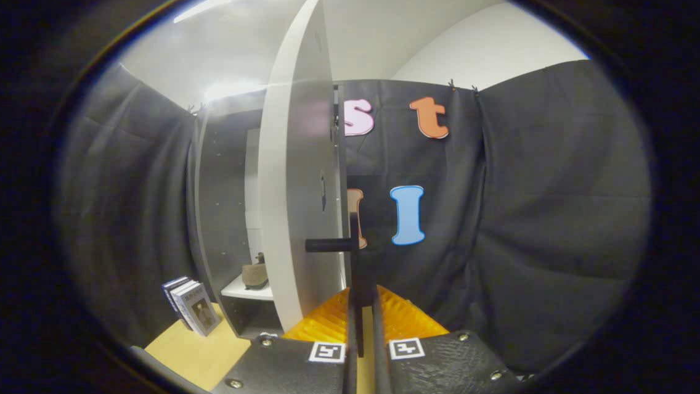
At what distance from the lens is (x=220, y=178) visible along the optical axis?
0.505 metres

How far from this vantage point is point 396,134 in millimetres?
833

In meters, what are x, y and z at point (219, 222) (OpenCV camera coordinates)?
(-0.377, 0.076, 0.491)

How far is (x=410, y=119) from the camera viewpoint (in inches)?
32.69

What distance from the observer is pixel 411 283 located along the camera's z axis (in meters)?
0.839

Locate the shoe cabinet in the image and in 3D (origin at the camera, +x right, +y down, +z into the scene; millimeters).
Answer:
[224, 213], at (-379, 51, 524)

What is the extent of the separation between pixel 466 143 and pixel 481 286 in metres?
0.819

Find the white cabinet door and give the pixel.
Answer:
(298, 182)

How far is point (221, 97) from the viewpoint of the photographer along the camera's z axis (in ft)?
1.408

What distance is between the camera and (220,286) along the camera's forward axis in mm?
419

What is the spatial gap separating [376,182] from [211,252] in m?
0.673

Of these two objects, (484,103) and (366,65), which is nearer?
(484,103)

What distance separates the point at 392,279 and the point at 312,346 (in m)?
0.888

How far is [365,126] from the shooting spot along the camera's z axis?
2.736ft

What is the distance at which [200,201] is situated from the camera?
40.1 cm

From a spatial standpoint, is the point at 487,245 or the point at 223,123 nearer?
the point at 223,123

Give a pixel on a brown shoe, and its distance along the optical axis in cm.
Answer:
[255,276], 45.6 cm

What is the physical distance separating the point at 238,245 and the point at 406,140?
32.18 inches

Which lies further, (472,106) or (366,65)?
(366,65)

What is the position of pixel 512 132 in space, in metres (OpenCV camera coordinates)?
(0.731, -0.357, 0.657)
